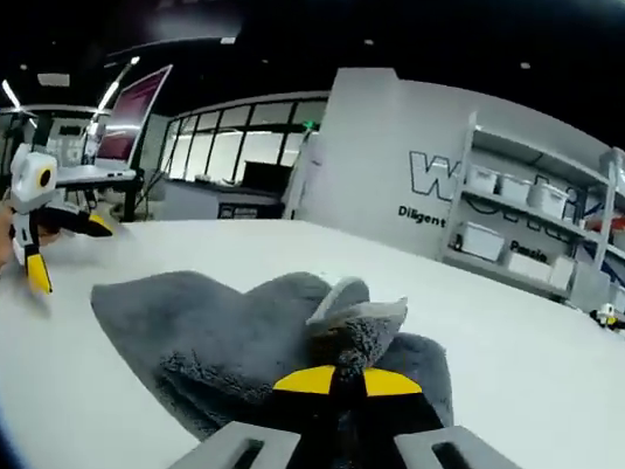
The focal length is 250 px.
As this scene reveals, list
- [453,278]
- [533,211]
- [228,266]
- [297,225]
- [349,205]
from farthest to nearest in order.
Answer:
[349,205], [533,211], [297,225], [453,278], [228,266]

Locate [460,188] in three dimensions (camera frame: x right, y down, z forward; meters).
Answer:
(1.145, -0.381, 1.665)

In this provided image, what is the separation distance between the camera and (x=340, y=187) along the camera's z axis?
9.030ft

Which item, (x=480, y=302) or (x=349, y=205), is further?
(x=349, y=205)

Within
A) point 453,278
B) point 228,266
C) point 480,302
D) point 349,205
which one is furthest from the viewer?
point 349,205

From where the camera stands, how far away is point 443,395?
0.125m

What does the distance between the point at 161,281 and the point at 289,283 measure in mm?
182

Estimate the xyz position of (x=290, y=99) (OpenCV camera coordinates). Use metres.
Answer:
(-0.439, -2.328, 3.829)

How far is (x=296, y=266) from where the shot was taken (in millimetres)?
486

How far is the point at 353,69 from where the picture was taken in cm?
257.0

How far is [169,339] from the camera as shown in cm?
17.6

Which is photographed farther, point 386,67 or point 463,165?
point 386,67

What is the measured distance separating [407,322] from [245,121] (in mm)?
4911

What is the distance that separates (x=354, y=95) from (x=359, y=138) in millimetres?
583

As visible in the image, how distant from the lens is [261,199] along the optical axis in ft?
8.549

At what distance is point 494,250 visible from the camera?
1.749m

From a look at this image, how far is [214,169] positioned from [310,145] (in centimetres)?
298.5

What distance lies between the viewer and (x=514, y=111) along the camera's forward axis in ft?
5.953

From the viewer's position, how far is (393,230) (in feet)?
8.427

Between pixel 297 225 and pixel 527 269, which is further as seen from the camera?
pixel 527 269

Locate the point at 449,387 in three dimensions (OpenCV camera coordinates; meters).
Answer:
(0.098, 0.112, 0.135)

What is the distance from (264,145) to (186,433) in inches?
174.67

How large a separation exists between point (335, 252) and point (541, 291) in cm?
242.2
